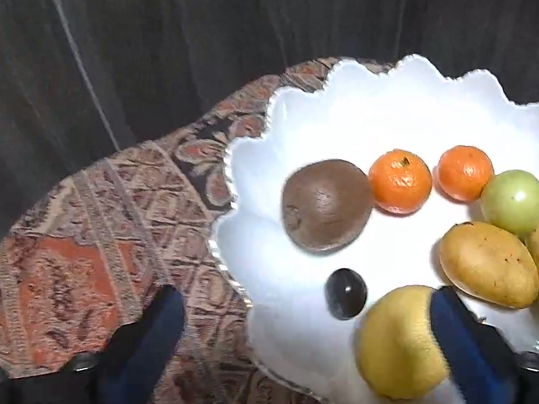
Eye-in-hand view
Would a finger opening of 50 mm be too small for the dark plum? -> No
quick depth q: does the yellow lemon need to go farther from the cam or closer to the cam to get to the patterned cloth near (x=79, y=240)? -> Farther
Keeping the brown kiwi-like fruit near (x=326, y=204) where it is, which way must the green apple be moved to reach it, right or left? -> Left
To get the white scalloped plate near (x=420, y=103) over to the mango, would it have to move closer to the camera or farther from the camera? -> Closer
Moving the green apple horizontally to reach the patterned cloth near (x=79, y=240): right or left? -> Left
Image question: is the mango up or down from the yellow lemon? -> Up
